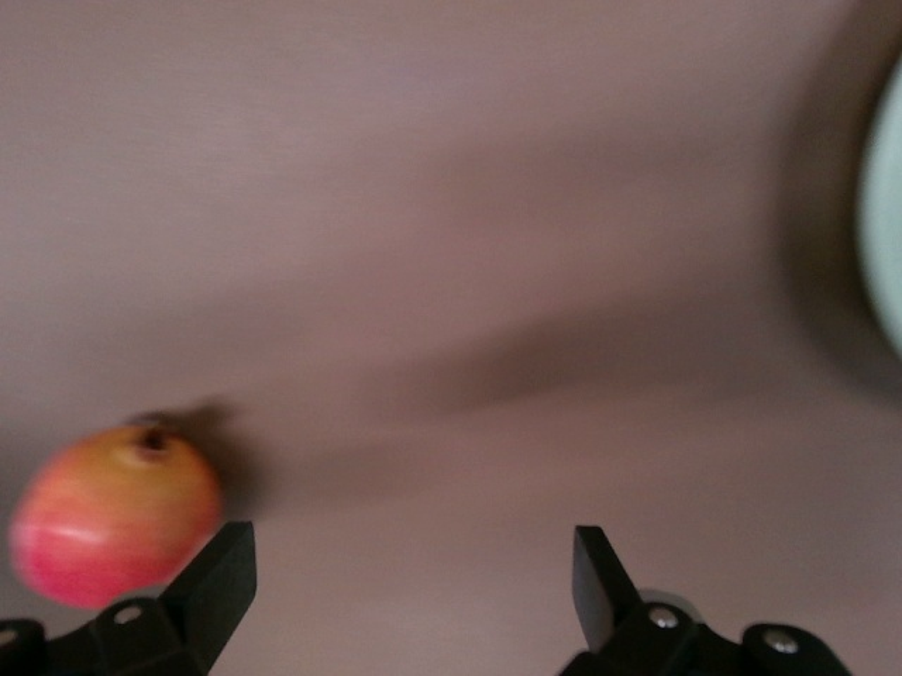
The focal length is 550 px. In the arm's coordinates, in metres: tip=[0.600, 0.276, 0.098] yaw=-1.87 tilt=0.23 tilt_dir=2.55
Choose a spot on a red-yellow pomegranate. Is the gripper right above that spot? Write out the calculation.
Red-yellow pomegranate: pixel (123, 506)
Spot straight below the gripper: (444, 396)
Error right in the picture ≈ -0.126 m
Error up in the picture ≈ -0.024 m
Picture right, in the arm's axes = (cos(yaw), sin(yaw)) = (cos(-1.87), sin(-1.87)) = (-0.295, -0.956)
Picture up, in the arm's axes = (-sin(yaw), cos(yaw)) = (0.956, -0.295)
Move = error right × picture right + error up × picture up = -0.126 × (-0.295, -0.956) + (-0.024) × (0.956, -0.295) = (0.014, 0.128) m
Goal = tip + move = (0.600, 0.276) + (0.014, 0.128) = (0.614, 0.404) m
Distance to move = √(0.014² + 0.128²) = 0.129 m
Lined up (within 0.02 m)? 0.129 ≥ 0.02, so no
